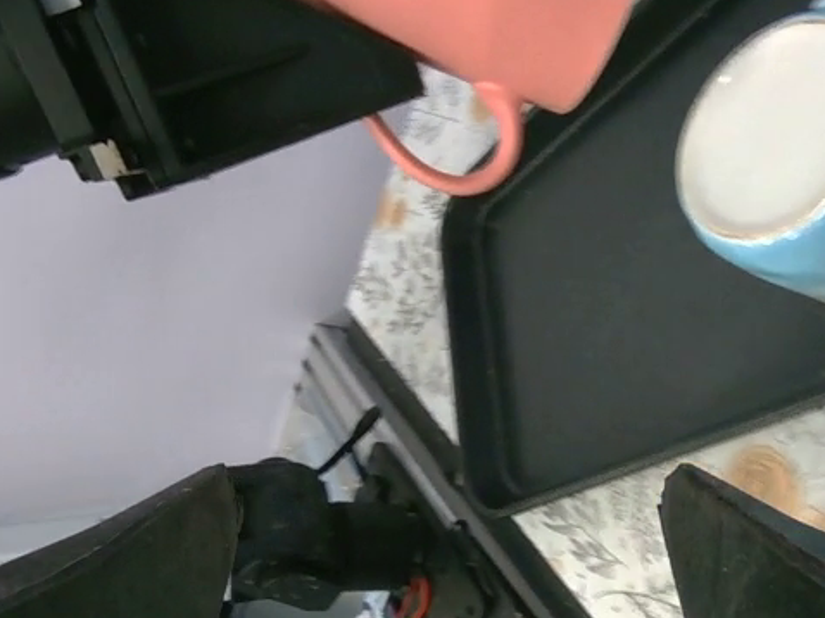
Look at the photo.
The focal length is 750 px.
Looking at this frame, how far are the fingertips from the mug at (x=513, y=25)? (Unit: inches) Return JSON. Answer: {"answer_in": 5.2}
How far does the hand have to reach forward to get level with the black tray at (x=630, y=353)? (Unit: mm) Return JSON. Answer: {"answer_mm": 188}
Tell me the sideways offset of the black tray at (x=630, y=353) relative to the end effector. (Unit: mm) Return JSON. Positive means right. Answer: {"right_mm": 96}
